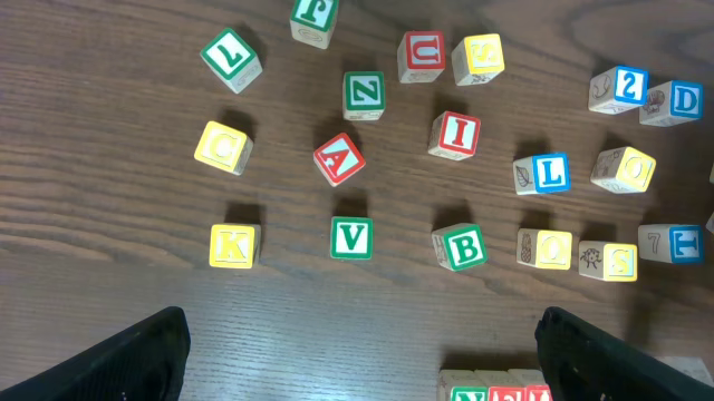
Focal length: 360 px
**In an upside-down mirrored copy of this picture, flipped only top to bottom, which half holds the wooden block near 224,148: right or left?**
left

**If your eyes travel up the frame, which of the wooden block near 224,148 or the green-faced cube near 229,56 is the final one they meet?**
the green-faced cube

